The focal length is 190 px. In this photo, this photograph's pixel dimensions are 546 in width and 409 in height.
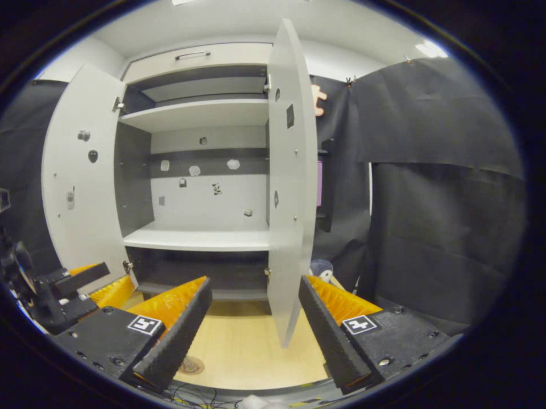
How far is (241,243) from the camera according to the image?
1.656ft

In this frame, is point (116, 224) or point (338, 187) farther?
point (338, 187)

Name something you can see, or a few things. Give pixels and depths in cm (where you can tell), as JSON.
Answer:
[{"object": "light wooden table", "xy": [246, 346], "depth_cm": 39.5}, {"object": "coaster", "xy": [191, 365]}, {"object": "grey-and-white plush toy", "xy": [323, 268], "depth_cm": 59.9}]

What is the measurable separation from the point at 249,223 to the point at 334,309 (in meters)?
0.695

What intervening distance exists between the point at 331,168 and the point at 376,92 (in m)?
1.049

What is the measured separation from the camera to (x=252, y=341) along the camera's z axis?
16.58 inches

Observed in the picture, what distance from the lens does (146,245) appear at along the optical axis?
1.450 ft

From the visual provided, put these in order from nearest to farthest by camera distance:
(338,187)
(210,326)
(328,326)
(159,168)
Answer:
(328,326) < (210,326) < (159,168) < (338,187)

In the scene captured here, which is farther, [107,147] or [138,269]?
[138,269]

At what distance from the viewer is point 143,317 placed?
0.059m

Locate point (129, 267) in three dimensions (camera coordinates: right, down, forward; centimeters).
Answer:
(-47.2, 24.2, 43.5)

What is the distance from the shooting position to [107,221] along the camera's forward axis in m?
0.356

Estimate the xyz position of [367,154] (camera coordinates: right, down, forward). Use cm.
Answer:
(56.4, -33.6, 94.2)

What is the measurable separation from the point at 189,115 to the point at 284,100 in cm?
37.2

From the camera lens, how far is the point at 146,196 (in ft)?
1.983

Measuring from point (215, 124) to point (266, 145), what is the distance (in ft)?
0.753

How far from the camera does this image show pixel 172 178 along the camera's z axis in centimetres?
67.4

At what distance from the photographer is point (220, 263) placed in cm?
75.1
